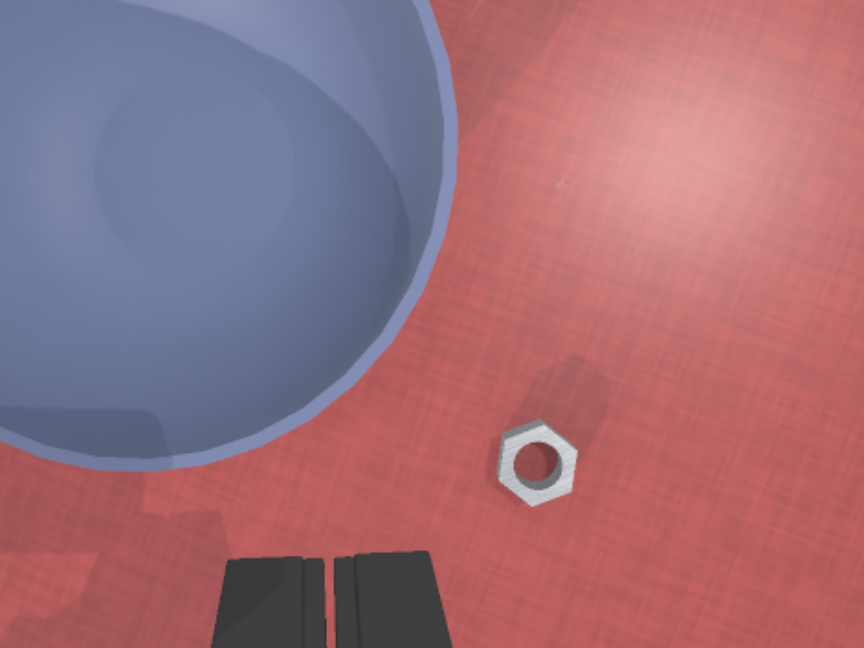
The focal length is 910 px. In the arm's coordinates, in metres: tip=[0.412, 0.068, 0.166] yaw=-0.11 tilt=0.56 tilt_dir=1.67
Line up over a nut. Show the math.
Nut: pixel (542, 487)
Going straight down, the gripper lands at: (390, 423)
Offset right in the image ≈ 0.040 m
Offset up in the image ≈ -0.017 m
Image right, in the arm's axes = (cos(yaw), sin(yaw)) = (cos(-0.11), sin(-0.11)) = (0.994, -0.110)
Image up, in the arm's axes = (-sin(yaw), cos(yaw)) = (0.110, 0.994)
Move = offset right * image right + offset up * image up = 0.040 * (0.994, -0.110) + (-0.017) * (0.110, 0.994) = (0.038, -0.021) m
New position = tip + move = (0.412, 0.068) + (0.038, -0.021) = (0.450, 0.047) m
Length of the move = sqrt(0.038^2 + (-0.021)^2) = 0.043 m
Lined up before the move (within 0.02 m)? 0.043 >= 0.02, so no
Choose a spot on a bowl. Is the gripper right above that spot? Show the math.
Bowl: pixel (136, 151)
Going straight down, the gripper lands at: (390, 423)
Offset right in the image ≈ -0.069 m
Offset up in the image ≈ 0.078 m
Image right, in the arm's axes = (cos(yaw), sin(yaw)) = (cos(-0.11), sin(-0.11)) = (0.994, -0.110)
Image up, in the arm's axes = (-sin(yaw), cos(yaw)) = (0.110, 0.994)
Move = offset right * image right + offset up * image up = -0.069 * (0.994, -0.110) + 0.078 * (0.110, 0.994) = (-0.060, 0.085) m
New position = tip + move = (0.412, 0.068) + (-0.060, 0.085) = (0.352, 0.153) m
Length of the move = sqrt((-0.060)^2 + 0.085^2) = 0.104 m
Lined up (within 0.02 m)? 0.104 >= 0.02, so no
